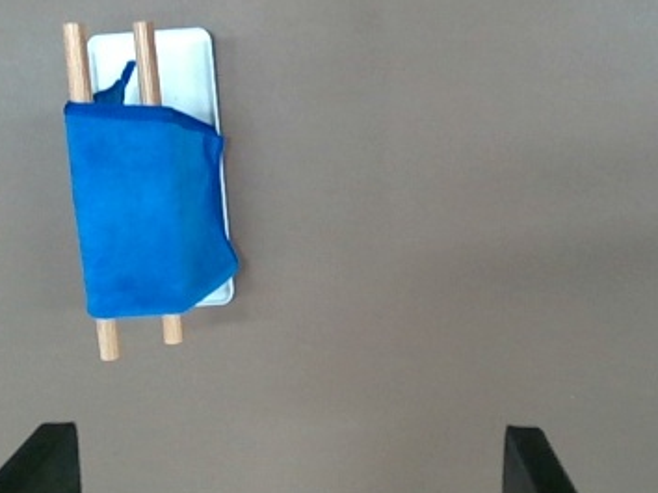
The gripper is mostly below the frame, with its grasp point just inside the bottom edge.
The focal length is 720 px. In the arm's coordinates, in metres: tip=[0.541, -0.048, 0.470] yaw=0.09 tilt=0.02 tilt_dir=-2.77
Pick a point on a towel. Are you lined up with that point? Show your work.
Towel: pixel (147, 211)
Going straight down, the gripper lands at: (337, 218)
Offset right in the picture ≈ -0.135 m
Offset up in the picture ≈ 0.021 m
Picture right, in the arm's axes = (cos(yaw), sin(yaw)) = (cos(0.09), sin(0.09)) = (0.996, 0.090)
Picture up, in the arm's axes = (-sin(yaw), cos(yaw)) = (-0.090, 0.996)
Move = offset right × picture right + offset up × picture up = -0.135 × (0.996, 0.090) + 0.021 × (-0.090, 0.996) = (-0.136, 0.009) m
Target = tip + move = (0.541, -0.048) + (-0.136, 0.009) = (0.405, -0.039) m
Distance to move = √((-0.136)² + 0.009²) = 0.136 m
Lined up (within 0.02 m)? 0.136 ≥ 0.02, so no
